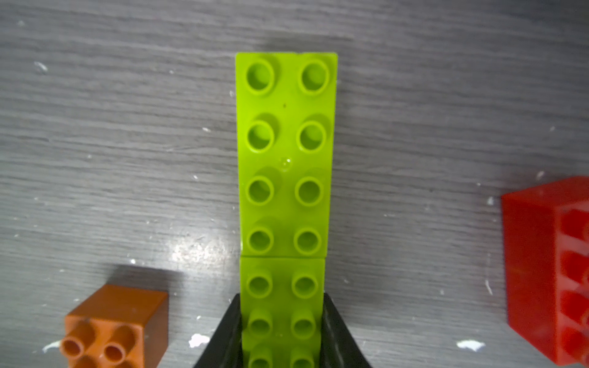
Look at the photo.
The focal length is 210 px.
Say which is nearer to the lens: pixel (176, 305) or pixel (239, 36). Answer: pixel (239, 36)
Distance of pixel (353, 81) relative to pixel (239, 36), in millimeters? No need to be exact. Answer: approx. 47 millimetres
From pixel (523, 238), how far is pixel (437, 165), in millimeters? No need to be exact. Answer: approx. 42 millimetres
